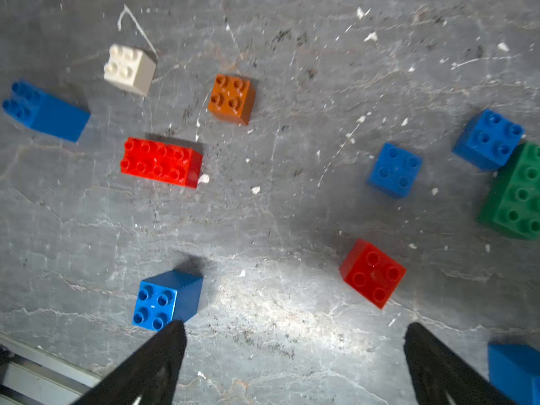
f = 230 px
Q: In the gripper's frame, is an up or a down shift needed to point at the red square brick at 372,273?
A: Down
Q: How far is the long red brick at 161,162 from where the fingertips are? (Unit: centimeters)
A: 18.2cm
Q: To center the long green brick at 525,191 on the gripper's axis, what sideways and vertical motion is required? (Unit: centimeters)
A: Right 16.5cm / up 2.1cm
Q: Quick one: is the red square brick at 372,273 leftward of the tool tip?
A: No
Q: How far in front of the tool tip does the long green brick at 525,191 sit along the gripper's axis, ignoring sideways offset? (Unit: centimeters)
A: 9.0cm
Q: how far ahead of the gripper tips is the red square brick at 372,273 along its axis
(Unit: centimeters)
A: 5.8cm
